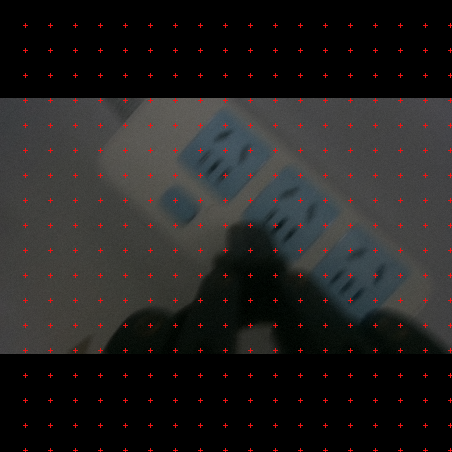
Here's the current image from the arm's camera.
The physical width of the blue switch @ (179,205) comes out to 0.5 inches.
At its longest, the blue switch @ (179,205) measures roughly 0.7 inches.
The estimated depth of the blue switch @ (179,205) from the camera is 4.4 inches.
